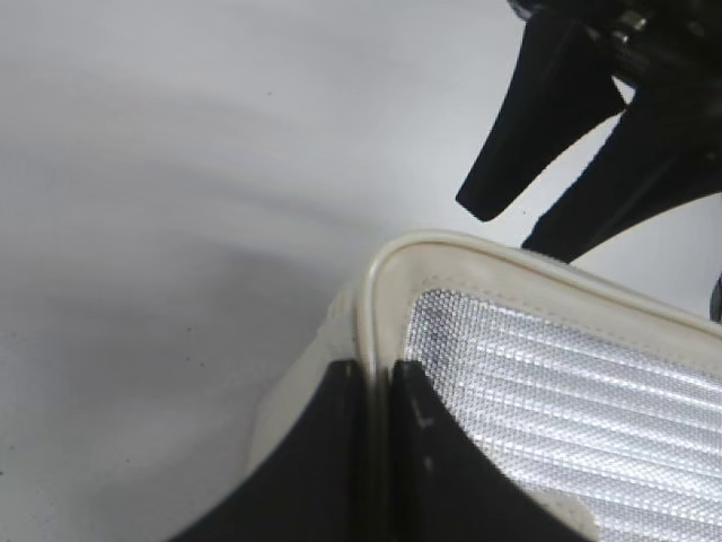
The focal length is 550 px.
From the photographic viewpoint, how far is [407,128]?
316 millimetres

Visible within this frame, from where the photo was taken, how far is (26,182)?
0.803 ft

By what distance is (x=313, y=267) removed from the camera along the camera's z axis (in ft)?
0.889

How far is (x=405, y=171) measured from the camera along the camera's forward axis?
0.305 m

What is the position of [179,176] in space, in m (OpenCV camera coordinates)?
(-0.087, -0.036, 0.266)

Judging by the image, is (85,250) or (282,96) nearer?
(85,250)

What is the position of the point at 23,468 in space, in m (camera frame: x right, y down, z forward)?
(-0.128, 0.081, 0.211)

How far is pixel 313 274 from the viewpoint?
0.885 feet

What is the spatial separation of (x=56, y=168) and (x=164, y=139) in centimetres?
4.8

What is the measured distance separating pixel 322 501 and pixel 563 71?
155mm

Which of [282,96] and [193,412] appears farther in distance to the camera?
[282,96]

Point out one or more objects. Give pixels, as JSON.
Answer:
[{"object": "grey mesh panel", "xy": [564, 395]}]

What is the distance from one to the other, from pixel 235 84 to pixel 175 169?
0.195 ft

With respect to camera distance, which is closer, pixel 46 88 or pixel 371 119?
pixel 46 88

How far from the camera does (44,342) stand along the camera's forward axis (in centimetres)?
22.7

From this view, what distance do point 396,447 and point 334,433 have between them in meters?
0.016

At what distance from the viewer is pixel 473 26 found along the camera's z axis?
358 millimetres

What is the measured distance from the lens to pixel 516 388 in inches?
5.96
